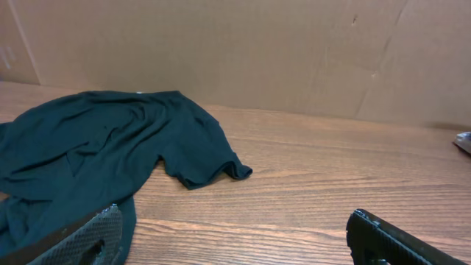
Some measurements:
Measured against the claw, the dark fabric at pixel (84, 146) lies left.
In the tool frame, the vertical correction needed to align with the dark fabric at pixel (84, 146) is 108 mm down.
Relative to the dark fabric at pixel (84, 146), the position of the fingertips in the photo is lower.
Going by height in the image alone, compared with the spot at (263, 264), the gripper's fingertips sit higher.
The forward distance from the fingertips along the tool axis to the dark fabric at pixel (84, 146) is 251 mm.
